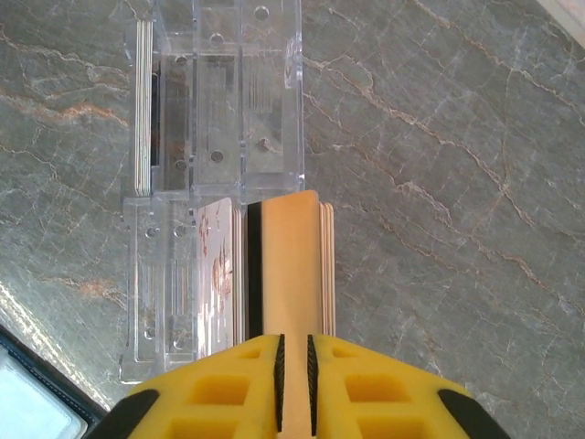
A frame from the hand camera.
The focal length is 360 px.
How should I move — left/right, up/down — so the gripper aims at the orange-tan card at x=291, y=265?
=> Left: 2 mm, up: 8 mm.
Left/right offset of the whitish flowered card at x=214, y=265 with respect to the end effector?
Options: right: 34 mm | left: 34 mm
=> left: 34 mm
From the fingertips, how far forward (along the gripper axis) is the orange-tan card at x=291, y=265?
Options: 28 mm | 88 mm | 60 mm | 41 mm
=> 28 mm
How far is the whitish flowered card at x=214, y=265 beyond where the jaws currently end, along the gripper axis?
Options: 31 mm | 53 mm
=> 53 mm
